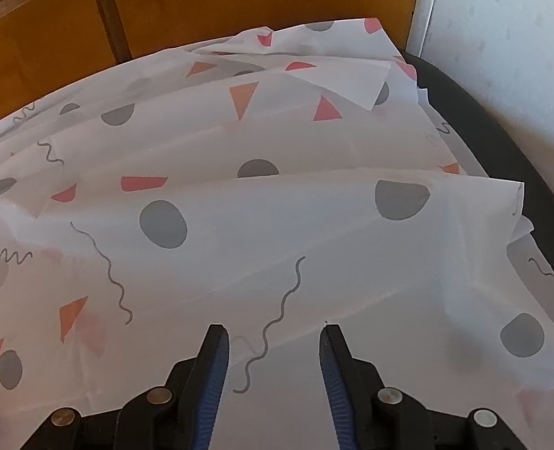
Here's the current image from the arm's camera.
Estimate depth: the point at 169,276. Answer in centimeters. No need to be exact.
19 cm.
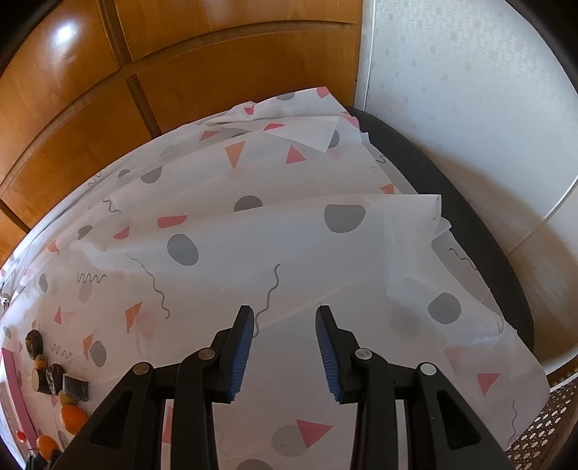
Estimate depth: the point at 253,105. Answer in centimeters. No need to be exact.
27 cm.
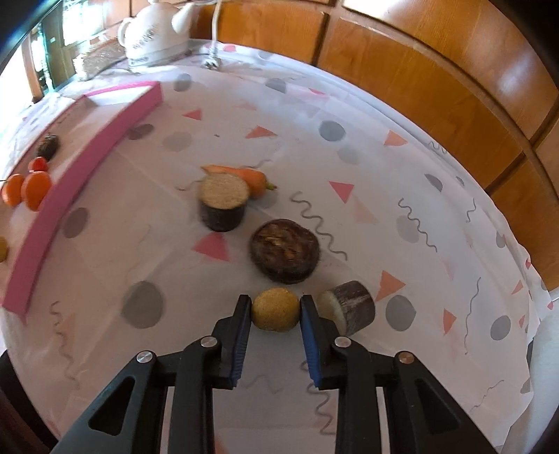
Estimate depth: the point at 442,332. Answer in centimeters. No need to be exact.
14 cm.
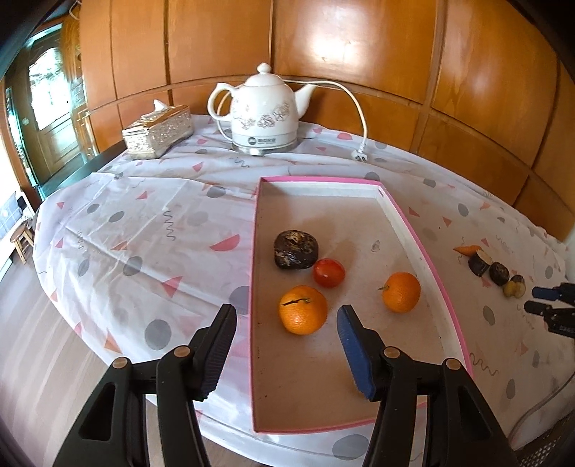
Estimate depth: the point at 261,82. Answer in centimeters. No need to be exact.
35 cm.
